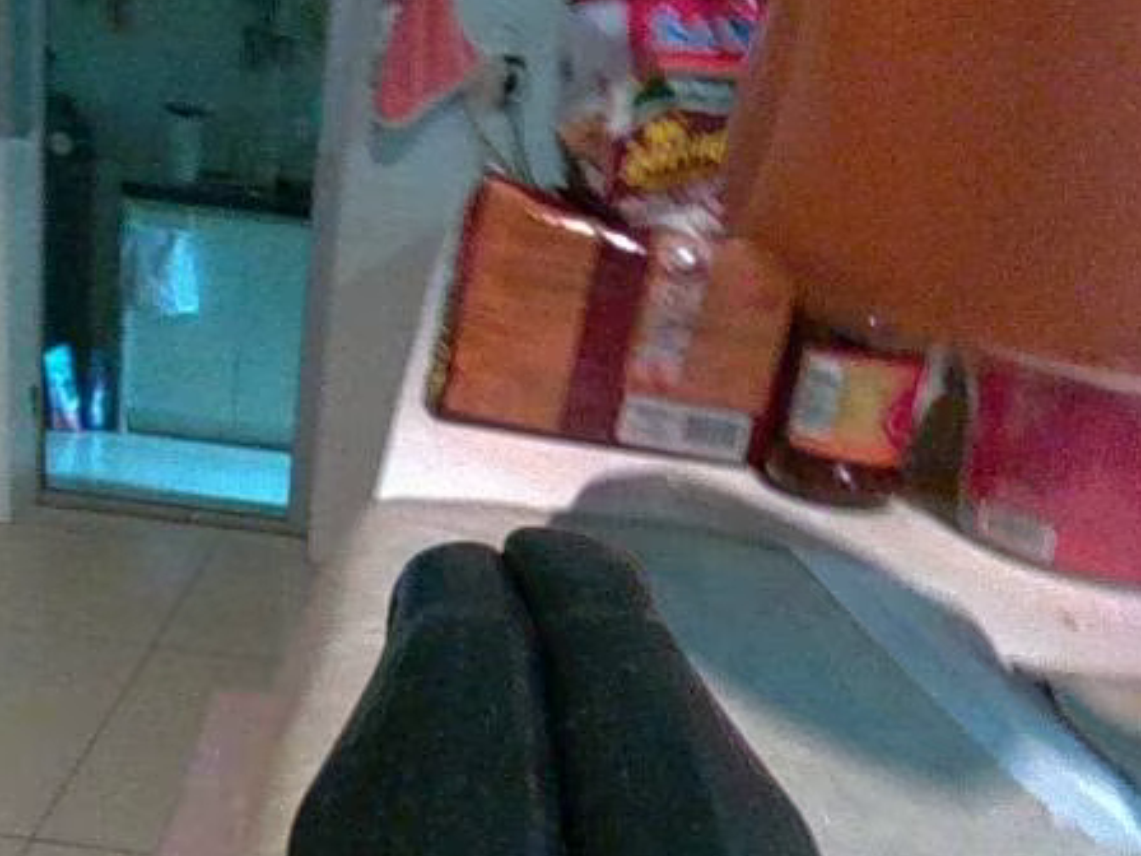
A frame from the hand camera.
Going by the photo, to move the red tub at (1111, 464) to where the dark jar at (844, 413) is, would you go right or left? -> left
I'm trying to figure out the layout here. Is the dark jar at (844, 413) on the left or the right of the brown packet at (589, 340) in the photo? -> right
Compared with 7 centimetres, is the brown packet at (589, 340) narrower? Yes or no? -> no
